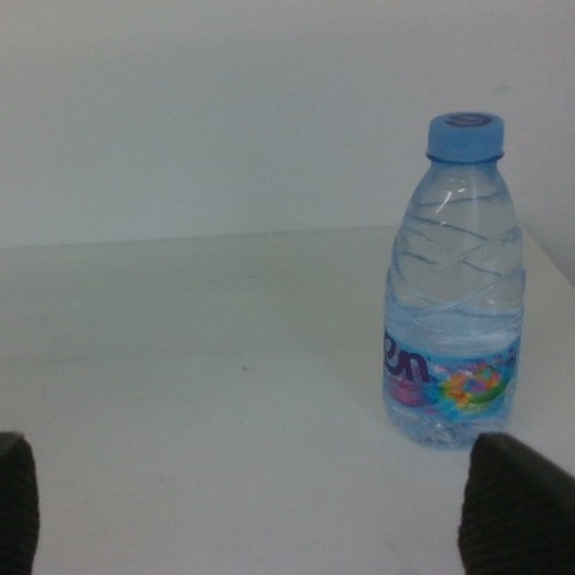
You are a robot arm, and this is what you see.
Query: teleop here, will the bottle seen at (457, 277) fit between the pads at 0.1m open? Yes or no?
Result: yes
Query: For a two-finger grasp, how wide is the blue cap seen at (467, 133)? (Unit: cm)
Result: Roughly 3.1cm.
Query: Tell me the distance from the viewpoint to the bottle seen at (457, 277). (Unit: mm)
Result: It's about 336mm away.
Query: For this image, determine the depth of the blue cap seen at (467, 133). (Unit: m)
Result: About 0.313m.
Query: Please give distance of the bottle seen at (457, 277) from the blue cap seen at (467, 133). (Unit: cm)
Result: My estimate is 6.6cm.
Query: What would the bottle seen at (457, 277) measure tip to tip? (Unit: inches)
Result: 6.6in, roughly.
